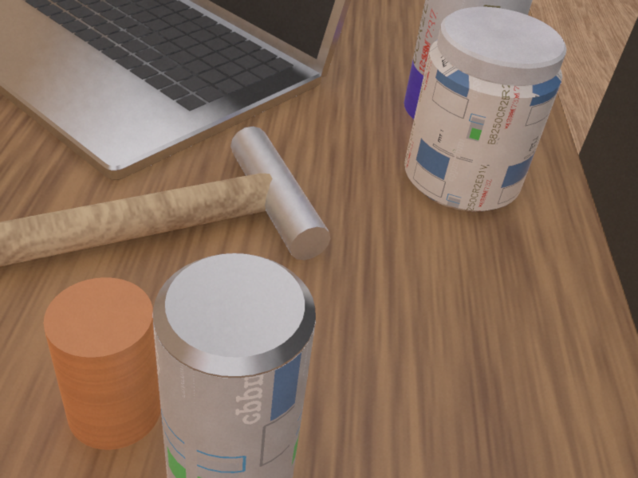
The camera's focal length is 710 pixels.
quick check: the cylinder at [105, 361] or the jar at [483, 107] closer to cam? The cylinder.
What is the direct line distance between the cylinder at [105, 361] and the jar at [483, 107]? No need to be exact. 27 cm.
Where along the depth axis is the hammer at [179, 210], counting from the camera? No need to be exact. 43 cm.
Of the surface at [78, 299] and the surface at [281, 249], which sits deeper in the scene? The surface at [281, 249].
